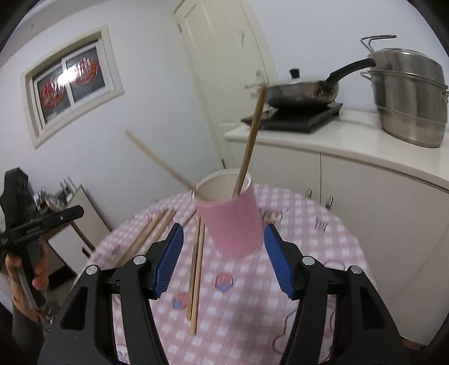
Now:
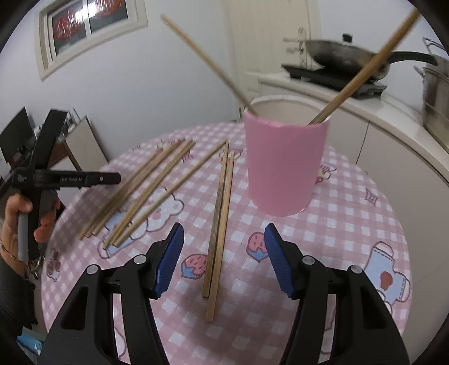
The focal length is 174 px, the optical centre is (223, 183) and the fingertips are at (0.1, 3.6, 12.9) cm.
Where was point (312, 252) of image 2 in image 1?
[264, 280]
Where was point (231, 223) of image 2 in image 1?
[203, 269]
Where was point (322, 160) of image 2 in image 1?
[276, 205]
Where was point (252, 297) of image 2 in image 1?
[220, 316]
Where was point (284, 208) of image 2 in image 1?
[242, 252]
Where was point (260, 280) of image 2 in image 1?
[225, 305]
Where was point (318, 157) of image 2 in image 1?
[256, 212]
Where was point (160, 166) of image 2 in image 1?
[151, 234]
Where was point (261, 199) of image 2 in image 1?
[221, 249]
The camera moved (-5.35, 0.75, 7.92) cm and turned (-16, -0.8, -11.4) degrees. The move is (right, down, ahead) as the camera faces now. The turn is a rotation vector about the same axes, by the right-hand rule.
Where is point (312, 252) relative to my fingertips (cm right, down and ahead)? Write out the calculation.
Same point in image 1: (264, 280)
Lens distortion: too large to triangulate
Depth ≈ 14.8 cm
Right of the camera ≈ 8.9 cm
Down from the camera ≈ 6.9 cm
Offset = (right, down, depth) - fingertips = (8.9, 6.9, 14.8) - (0.1, 3.6, 12.9) = (8.8, 3.3, 1.9) cm
Between the fingers? no
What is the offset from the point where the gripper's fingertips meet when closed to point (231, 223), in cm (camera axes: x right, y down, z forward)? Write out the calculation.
Same point in image 1: (203, 269)
Lens distortion: too large to triangulate
Depth ≈ 18.9 cm
Right of the camera ≈ 0.8 cm
Down from the camera ≈ 4.5 cm
Offset = (right, down, depth) - fingertips = (0.8, 4.5, 18.9) - (0.1, 3.6, 12.9) = (0.7, 0.9, 6.0) cm
Between the fingers? no
